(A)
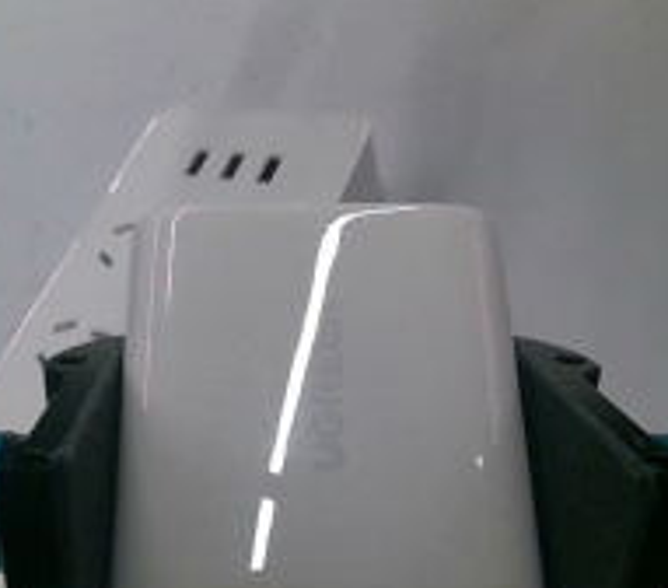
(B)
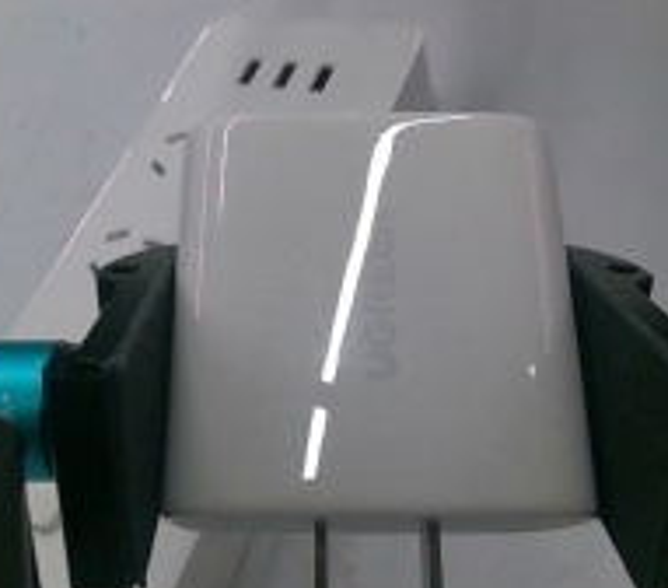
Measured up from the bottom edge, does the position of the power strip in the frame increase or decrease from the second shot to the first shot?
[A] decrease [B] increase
[A]
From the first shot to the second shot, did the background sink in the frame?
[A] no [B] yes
[A]
